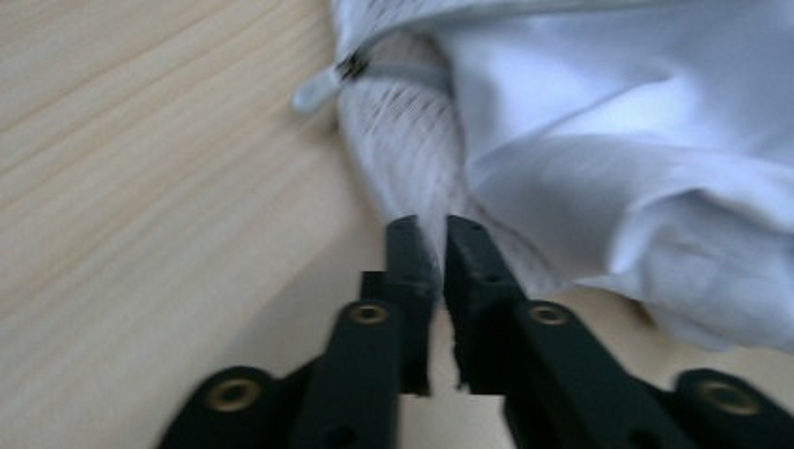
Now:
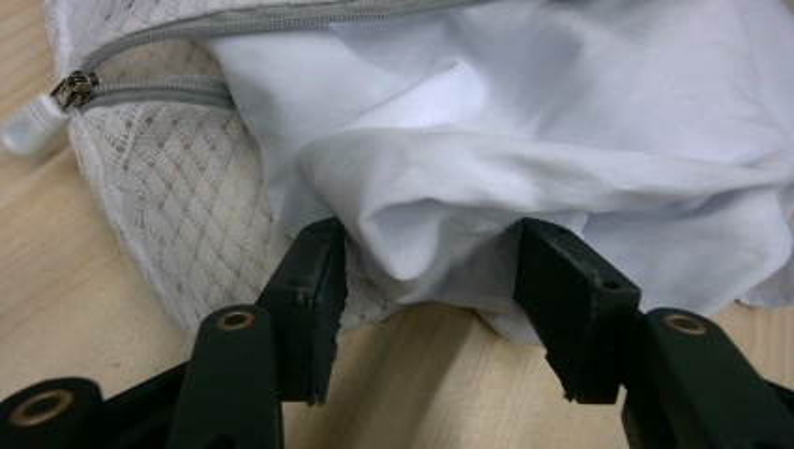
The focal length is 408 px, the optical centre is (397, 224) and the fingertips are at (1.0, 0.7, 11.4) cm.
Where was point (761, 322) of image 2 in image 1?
out of view
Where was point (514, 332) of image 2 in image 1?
[684, 328]
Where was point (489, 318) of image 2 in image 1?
[657, 313]
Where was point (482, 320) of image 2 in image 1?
[641, 312]
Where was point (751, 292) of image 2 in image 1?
out of view
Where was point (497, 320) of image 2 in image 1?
[670, 316]
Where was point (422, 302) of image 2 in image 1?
[592, 285]
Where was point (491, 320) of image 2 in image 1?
[659, 315]
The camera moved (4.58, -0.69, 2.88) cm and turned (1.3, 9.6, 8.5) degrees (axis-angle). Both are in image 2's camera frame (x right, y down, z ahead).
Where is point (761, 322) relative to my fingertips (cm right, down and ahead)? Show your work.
In image 1: out of view, so can't triangulate
Depth: about 15.0 cm
Right of the camera = (x - centre x) * depth / focal length = (761 - 397) * 15.0 / 408 = 13.4 cm
Down from the camera = (y - centre y) * depth / focal length = (322 - 224) * 15.0 / 408 = 3.6 cm
Offset = (right, down, depth) - fingertips = (13.4, 3.6, 15.0) - (1.0, 0.7, 11.4) = (12.4, 2.9, 3.6) cm
Between the fingers? no
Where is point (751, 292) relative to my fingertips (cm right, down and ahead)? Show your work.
In image 1: out of view, so can't triangulate
Depth: about 15.1 cm
Right of the camera: about 13.3 cm
Down from the camera: about 2.5 cm
Offset = (right, down, depth) - fingertips = (13.3, 2.5, 15.1) - (1.0, 0.7, 11.4) = (12.3, 1.8, 3.7) cm
Between the fingers? no
